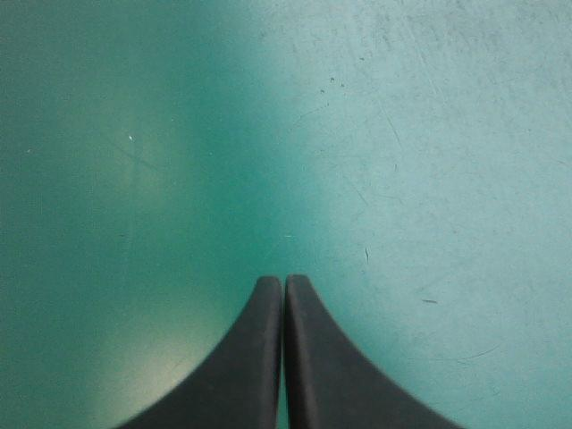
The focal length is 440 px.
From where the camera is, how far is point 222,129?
0.379 m

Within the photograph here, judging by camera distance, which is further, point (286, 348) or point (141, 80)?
point (141, 80)

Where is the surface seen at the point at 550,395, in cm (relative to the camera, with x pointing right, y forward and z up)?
(16.7, 27.7, -12.6)

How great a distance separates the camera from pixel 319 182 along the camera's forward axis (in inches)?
13.73

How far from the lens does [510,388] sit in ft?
0.927

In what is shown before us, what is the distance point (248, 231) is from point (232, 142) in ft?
0.263

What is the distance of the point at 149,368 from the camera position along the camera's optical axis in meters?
0.323

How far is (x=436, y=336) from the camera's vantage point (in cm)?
29.9

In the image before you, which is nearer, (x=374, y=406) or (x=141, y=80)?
(x=374, y=406)

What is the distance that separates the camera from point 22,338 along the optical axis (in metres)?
0.346

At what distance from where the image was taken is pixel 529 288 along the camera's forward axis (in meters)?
0.299

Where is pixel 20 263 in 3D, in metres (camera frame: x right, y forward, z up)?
(-0.216, 0.368, -0.058)

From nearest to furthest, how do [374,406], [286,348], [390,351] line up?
[374,406] → [286,348] → [390,351]

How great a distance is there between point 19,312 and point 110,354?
8.7 centimetres

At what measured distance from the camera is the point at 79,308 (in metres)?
0.347

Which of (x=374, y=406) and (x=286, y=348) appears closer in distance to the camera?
(x=374, y=406)

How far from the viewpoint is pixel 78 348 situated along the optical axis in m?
0.337

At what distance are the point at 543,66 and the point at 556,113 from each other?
0.041 metres

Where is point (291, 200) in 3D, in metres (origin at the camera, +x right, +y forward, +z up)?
(0.008, 0.348, -0.006)

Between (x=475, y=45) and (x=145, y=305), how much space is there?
0.336m

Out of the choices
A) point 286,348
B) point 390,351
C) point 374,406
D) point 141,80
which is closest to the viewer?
point 374,406

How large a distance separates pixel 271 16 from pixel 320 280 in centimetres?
24.6

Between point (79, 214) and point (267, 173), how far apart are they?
0.163 meters
